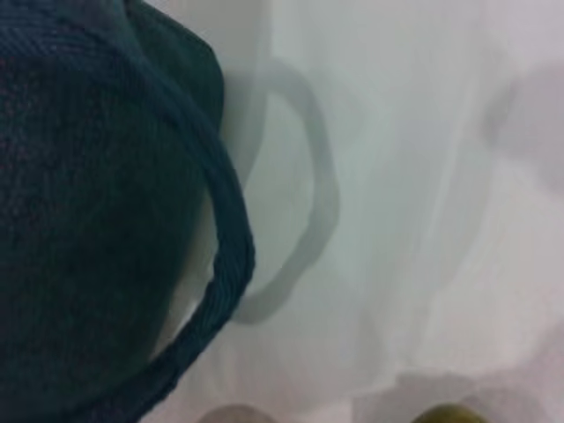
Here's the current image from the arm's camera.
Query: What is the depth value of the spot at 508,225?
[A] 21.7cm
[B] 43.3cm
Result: A
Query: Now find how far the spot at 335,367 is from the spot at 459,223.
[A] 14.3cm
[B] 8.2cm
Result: B
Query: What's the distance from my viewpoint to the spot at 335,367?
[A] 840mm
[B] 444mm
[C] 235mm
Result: C
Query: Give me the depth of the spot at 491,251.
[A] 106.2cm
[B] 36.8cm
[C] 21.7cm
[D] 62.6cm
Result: C
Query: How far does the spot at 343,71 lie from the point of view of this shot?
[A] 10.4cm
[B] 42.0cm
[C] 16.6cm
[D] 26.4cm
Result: D
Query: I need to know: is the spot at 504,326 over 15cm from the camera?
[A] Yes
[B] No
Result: A
